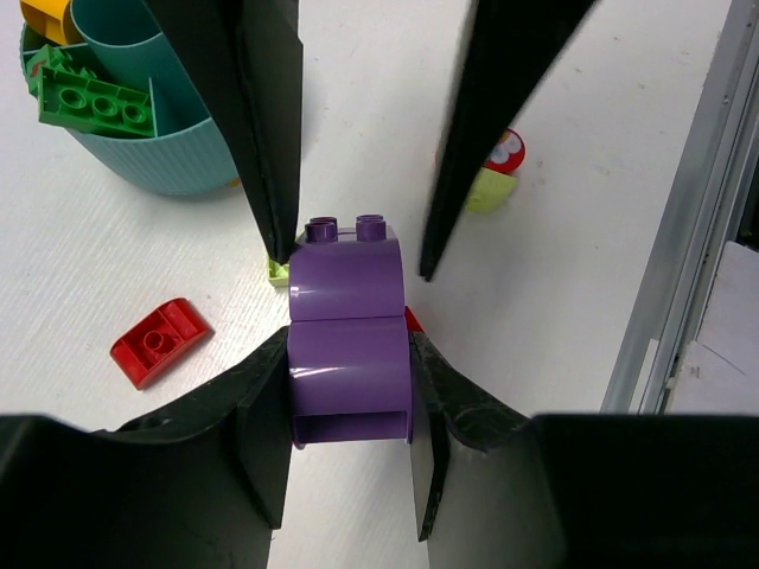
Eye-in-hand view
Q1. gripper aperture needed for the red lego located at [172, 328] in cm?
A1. 3.5 cm

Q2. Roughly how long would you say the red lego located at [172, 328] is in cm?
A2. 6.0 cm

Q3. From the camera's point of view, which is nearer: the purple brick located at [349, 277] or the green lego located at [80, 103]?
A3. The purple brick

